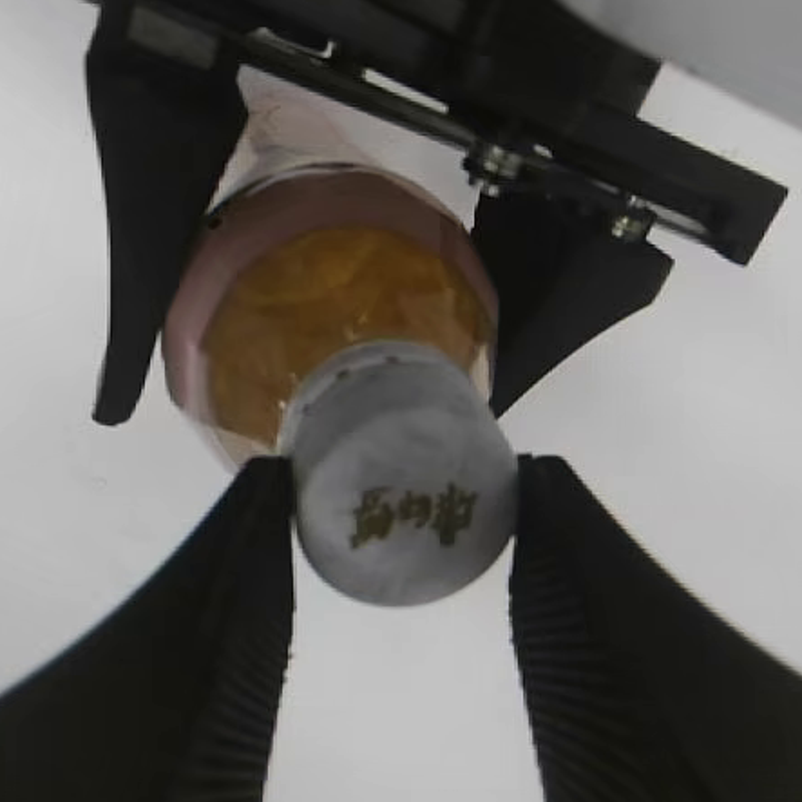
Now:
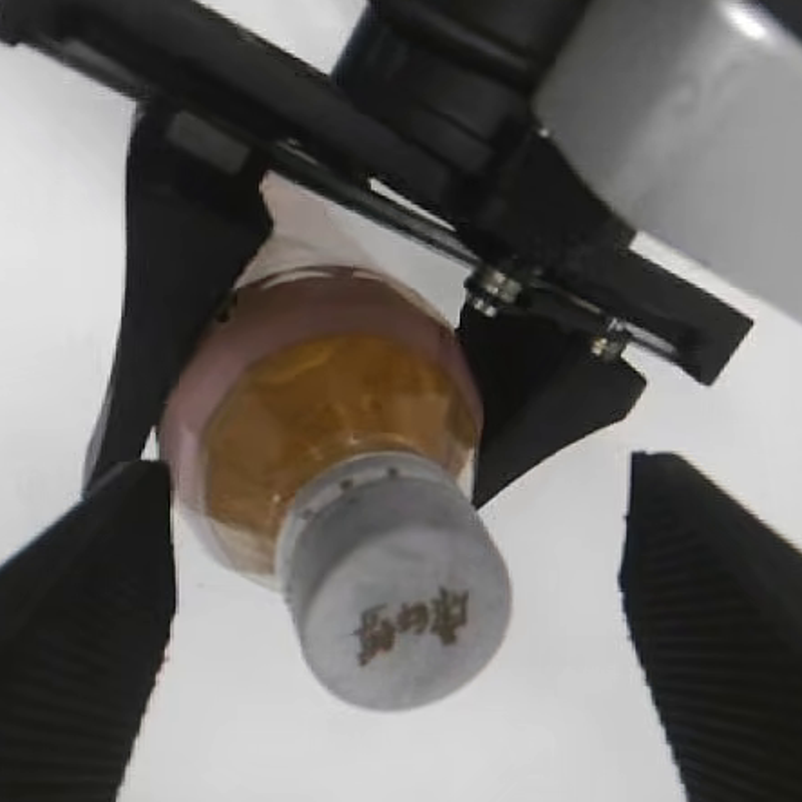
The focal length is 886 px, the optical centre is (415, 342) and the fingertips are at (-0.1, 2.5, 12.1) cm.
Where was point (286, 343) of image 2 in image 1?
[279, 240]
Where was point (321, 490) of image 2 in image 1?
[318, 382]
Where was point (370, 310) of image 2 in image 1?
[365, 201]
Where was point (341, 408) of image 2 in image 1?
[338, 301]
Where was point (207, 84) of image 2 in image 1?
out of view
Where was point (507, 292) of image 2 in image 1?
[508, 167]
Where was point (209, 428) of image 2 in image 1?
[208, 334]
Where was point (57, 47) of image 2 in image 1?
out of view
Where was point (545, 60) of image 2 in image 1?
out of view
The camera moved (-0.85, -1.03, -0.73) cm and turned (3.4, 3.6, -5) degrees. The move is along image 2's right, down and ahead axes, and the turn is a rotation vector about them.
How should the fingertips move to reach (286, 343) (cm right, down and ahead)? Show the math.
Same point in image 1: (279, 240)
Lens distortion: small
Without the rotation = (279, 240) rotated by (-3.4, -3.6, 5) degrees = (230, 278)
Parallax in y = 278 - 343 = -65 px
Pixels from centre = 278 - 342 = -64 px
Depth = (focal length * move down - pixels from centre * move ahead) / parallax = (886 * (-1.03) - (-64) * (-0.73)) / (-65) = (-912.58 - 46.72) / (-65) = -959.3 / (-65) = 14.8 cm
Right of the camera = (x - centre x) * depth / focal length = (286 - 415) * 14.8 / 886 = -2.2 cm
Down from the camera = (y - centre y) * depth / focal length = (343 - 342) * 14.8 / 886 = 0.0 cm
Offset = (right, down, depth) - fingertips = (-2.2, 0.0, 14.8) - (-0.1, 2.5, 12.1) = (-2.1, -2.5, 2.7) cm
If I closed now, would that point be between the fingertips? no
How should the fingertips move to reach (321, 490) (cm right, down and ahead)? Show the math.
Same point in image 1: (318, 382)
Lens distortion: small
Without the rotation = (318, 382) rotated by (-3.4, -3.6, 5) degrees = (255, 424)
Parallax in x = 255 - 321 = -66 px
Pixels from centre = 255 - 415 = -160 px
Depth = (focal length * move right - pixels from centre * move ahead) / parallax = (886 * (-0.85) - (-160) * (-0.73)) / (-66) = (-753.1 - 116.8) / (-66) = -869.9 / (-66) = 13.2 cm
Right of the camera = (x - centre x) * depth / focal length = (321 - 415) * 13.2 / 886 = -1.4 cm
Down from the camera = (y - centre y) * depth / focal length = (490 - 342) * 13.2 / 886 = 2.2 cm
Offset = (right, down, depth) - fingertips = (-1.4, 2.2, 13.2) - (-0.1, 2.5, 12.1) = (-1.3, -0.3, 1.1) cm
If I closed now, would that point be between the fingertips? maybe
